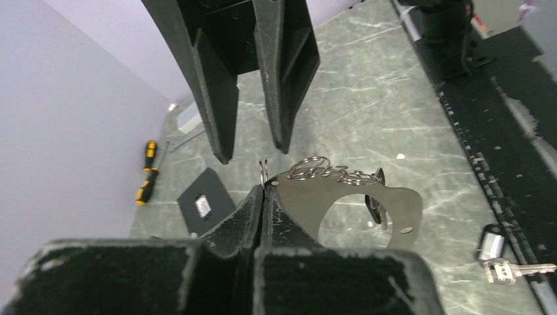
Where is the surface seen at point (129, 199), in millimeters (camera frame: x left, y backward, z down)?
(378, -717, 103)

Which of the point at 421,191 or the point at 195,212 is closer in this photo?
the point at 421,191

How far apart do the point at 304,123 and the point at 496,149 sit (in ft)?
0.99

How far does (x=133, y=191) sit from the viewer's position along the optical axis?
2.413 ft

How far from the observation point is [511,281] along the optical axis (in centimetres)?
27.3

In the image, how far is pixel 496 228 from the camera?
0.30 metres

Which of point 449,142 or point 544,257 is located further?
point 449,142

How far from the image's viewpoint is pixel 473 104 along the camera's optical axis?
1.244 ft

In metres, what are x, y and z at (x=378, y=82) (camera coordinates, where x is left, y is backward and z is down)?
(-0.176, -0.494, -0.135)

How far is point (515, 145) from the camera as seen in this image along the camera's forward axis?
0.33 metres

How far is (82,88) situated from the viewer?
2.303ft

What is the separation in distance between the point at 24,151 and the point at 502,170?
2.618ft

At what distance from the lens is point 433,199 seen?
0.35 meters

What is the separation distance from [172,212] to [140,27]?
0.50 meters

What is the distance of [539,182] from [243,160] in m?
0.45

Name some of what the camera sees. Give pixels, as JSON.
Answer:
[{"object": "keyring", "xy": [311, 168]}]

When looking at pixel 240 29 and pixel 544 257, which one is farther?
pixel 544 257

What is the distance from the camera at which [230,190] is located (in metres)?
0.56
